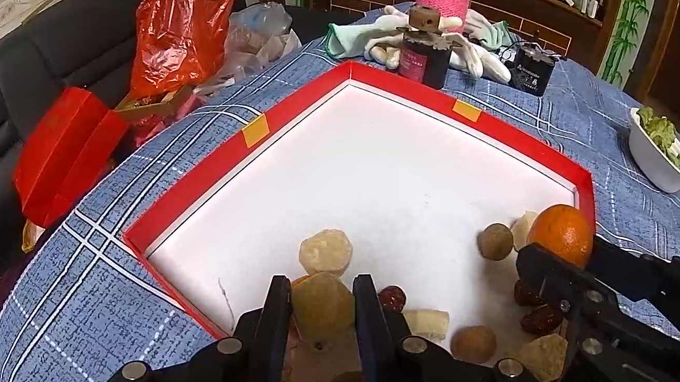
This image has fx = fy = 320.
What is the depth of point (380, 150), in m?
0.250
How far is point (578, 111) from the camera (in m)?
0.331
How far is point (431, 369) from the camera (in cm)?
6.9
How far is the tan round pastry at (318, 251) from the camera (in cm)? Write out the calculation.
Actual span ~ 2.9 cm
Endpoints: (299, 251), (352, 253)
Apparent span = sqrt((352 - 299)**2 + (253 - 251)**2) = 53 px
Depth = focal length * actual span / apparent span = 320 * 2.9 / 53 = 17.5 cm
